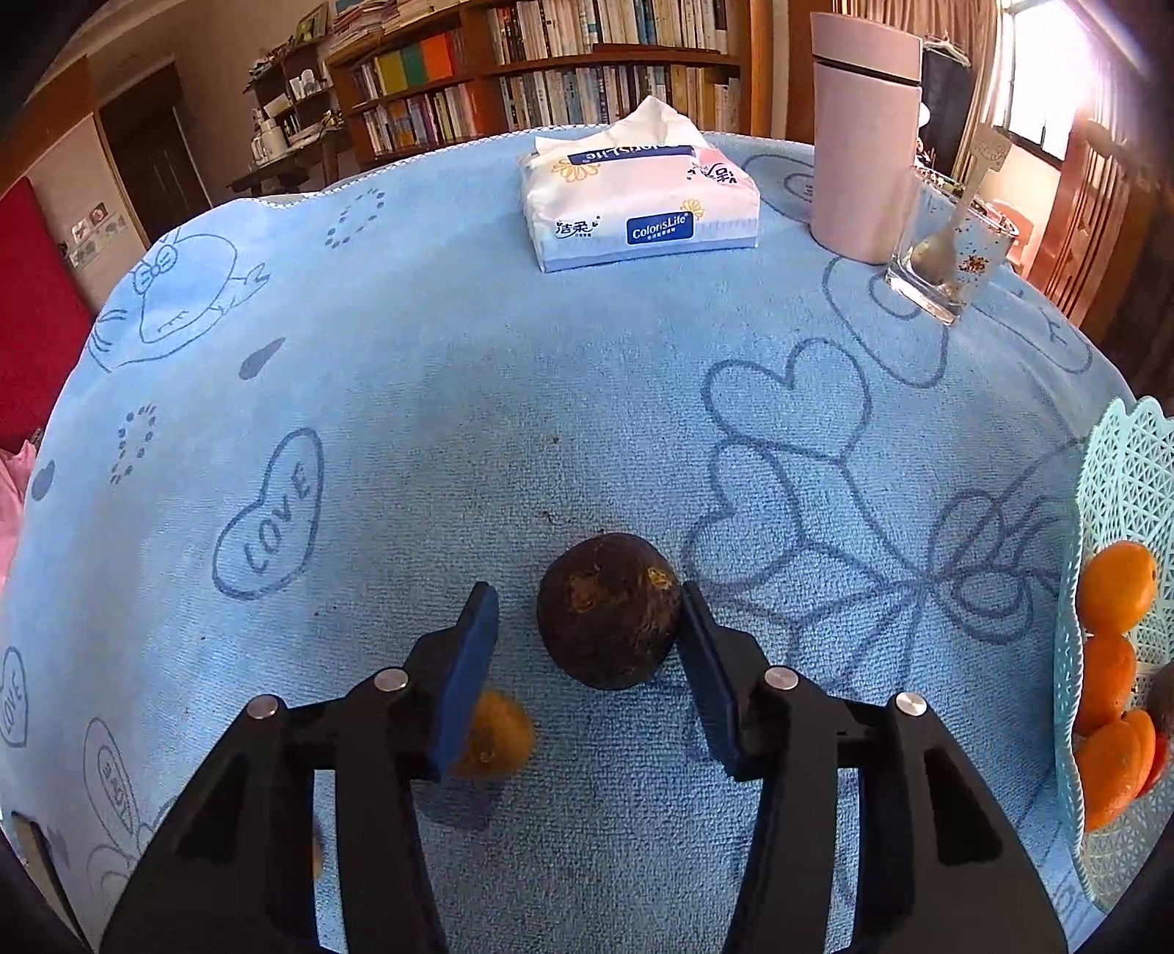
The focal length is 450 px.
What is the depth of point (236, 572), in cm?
14.4
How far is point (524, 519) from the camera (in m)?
0.15
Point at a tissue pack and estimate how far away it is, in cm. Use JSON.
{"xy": [642, 187], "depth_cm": 19.2}
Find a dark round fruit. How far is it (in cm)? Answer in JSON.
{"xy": [609, 597], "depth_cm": 10.7}
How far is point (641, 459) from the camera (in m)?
0.15
